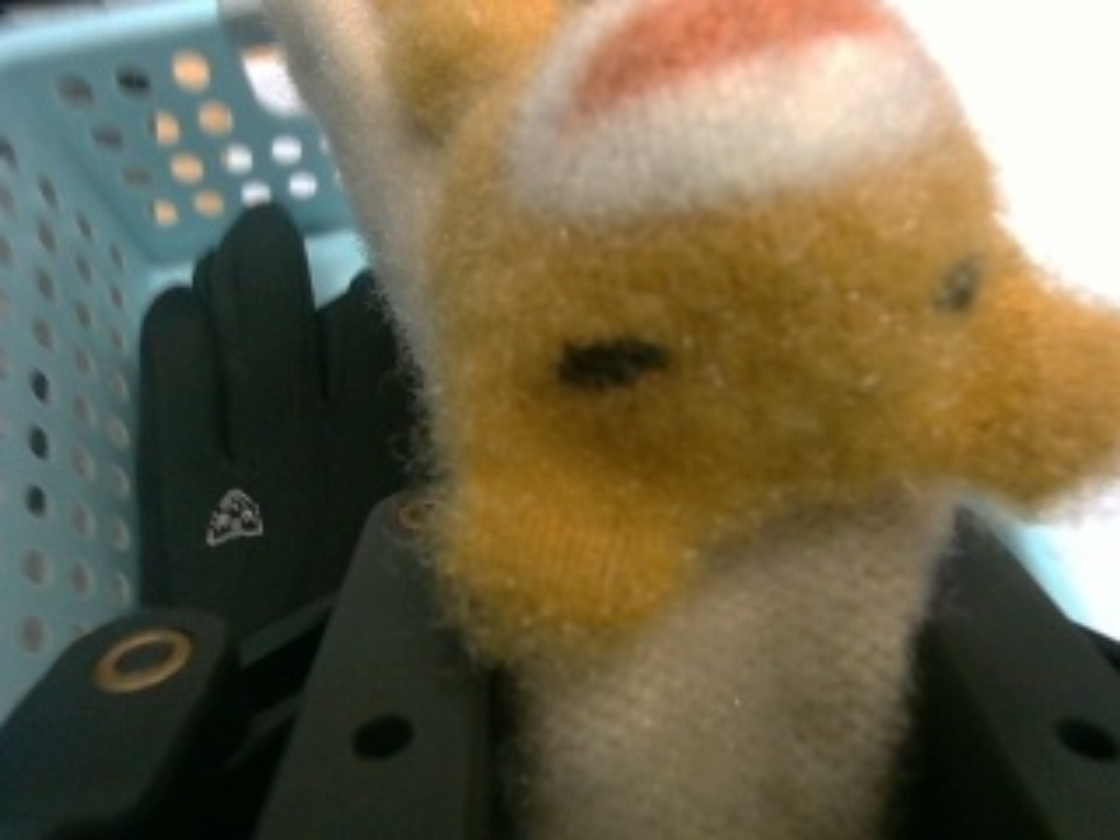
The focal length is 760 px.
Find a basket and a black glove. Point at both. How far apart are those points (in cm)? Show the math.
Basket: at (1, 404), depth ≈ 16.7 cm
Black glove: at (250, 456), depth ≈ 19.3 cm
Gap in the image plane ≈ 4.7 cm
Depth gap = 19.3 − 16.7 = 2.6 cm
Distance = √(gap in the image plane² + depth gap²) = √(4.7² + 2.6²) = 5.4 cm
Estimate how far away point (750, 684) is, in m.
0.061
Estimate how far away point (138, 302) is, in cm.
23.6
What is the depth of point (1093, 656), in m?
0.062
